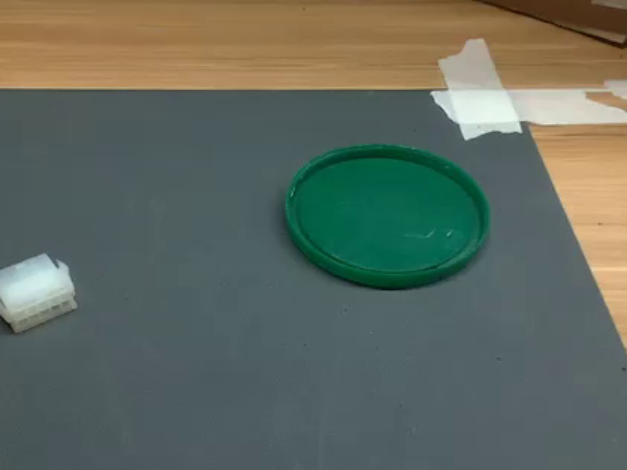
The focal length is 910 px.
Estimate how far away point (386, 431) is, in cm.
30.7
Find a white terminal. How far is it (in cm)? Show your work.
Position in the image: (33, 292)
Edges: (19, 262), (42, 322)
Size in the image = sqrt((42 - 19)^2 + (322 - 262)^2) = 64 px
True size: about 2.5 cm
Depth = focal length * true size / size in the image = 910 * 2.5 / 64 = 35.5 cm
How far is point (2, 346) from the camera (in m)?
0.33
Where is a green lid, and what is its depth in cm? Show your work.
Position in the image: (389, 213)
Edges: (285, 217), (490, 217)
Size in the image = 490 - 285 = 205 px
True size: about 8.7 cm
Depth = focal length * true size / size in the image = 910 * 8.7 / 205 = 38.6 cm
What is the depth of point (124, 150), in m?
0.42
